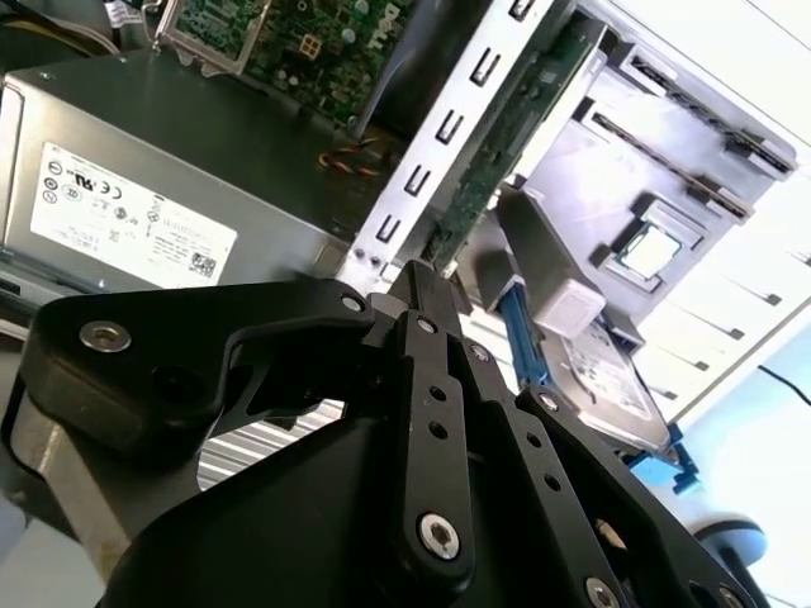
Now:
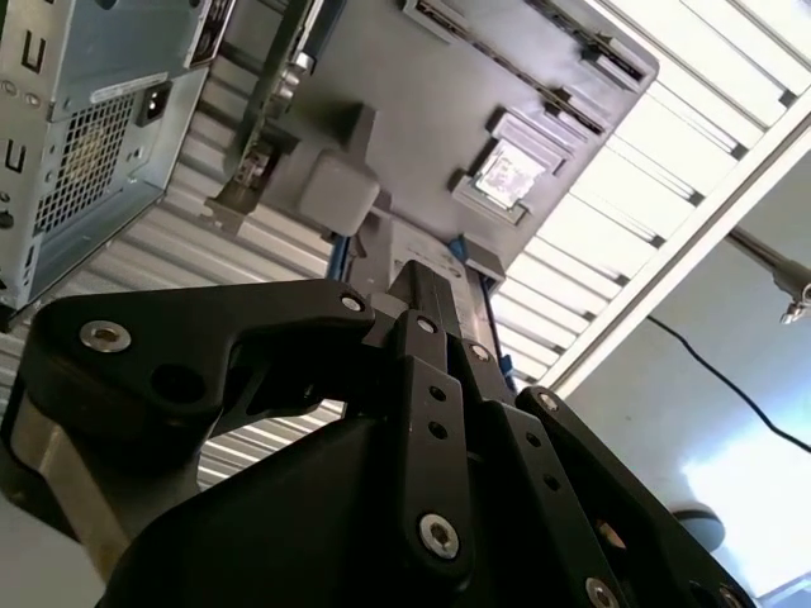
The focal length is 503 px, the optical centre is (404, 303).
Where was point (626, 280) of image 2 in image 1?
[741, 334]
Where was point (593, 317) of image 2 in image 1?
[707, 367]
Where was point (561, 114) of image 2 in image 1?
[710, 202]
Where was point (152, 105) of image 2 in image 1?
hidden
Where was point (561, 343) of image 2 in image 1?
[675, 391]
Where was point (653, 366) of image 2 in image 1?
hidden
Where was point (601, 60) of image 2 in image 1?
[752, 156]
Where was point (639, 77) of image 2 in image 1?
[785, 170]
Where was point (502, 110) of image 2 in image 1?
[650, 197]
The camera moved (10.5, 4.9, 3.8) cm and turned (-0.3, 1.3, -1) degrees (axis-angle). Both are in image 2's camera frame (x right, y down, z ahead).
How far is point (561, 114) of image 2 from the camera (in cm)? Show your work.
Match in image 1: (710, 202)
Lens distortion: small
With the camera's turn undone = (710, 202) rotated by (0.3, -1.3, 1) degrees = (697, 206)
Parallax in x = 697 - 561 = 136 px
Pixels from centre = 697 - 404 = 293 px
Depth = (focal length · move right - pixels from centre · move ahead) / parallax = (503 · 10.5 - 293 · 3.8) / 136 = (5281.5 - 1113.4) / 136 = 4168.1 / 136 = 30.6 cm
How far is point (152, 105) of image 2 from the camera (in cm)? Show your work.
Match in image 1: hidden, so can't triangulate
Depth by eye ≈ 28.6 cm
